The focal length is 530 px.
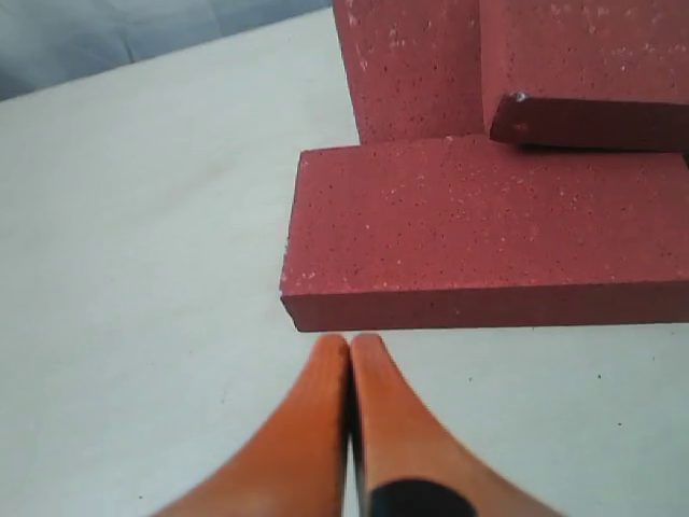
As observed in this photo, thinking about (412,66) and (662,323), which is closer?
(662,323)

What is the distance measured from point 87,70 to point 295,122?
311mm

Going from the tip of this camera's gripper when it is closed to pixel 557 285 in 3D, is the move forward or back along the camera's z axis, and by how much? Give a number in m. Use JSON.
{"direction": "forward", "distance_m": 0.159}

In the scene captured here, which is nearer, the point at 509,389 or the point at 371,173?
the point at 509,389

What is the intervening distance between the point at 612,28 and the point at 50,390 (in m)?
0.407

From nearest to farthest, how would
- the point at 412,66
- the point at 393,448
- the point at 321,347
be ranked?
the point at 393,448
the point at 321,347
the point at 412,66

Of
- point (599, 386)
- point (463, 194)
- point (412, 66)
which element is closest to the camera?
point (599, 386)

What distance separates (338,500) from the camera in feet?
0.206

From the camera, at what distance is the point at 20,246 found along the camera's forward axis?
42.5 centimetres

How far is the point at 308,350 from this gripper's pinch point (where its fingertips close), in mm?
216

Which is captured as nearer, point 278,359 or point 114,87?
point 278,359

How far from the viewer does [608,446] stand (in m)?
0.272

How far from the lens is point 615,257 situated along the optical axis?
28.3 centimetres

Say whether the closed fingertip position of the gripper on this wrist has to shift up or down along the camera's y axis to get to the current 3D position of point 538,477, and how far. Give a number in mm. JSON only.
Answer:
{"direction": "down", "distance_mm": 90}

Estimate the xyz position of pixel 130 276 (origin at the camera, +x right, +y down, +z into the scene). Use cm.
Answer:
(-15.5, 3.0, 38.9)

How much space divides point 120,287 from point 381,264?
7.93 inches

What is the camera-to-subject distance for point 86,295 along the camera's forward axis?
1.261ft

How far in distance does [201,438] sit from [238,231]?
0.152 m

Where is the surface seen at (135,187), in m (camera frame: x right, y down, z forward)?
(-0.175, -0.039, 0.448)

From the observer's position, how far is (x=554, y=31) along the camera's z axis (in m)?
0.311

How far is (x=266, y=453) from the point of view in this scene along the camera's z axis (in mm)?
72

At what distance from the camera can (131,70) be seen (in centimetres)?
56.1

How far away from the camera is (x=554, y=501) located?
262 mm

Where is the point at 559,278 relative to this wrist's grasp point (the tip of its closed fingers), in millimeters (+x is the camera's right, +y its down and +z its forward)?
(112, -9, 161)

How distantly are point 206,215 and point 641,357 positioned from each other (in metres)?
0.307

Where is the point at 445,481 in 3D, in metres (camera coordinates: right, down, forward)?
(0.012, 0.030, 0.064)

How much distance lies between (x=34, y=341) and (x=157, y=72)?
30.3cm
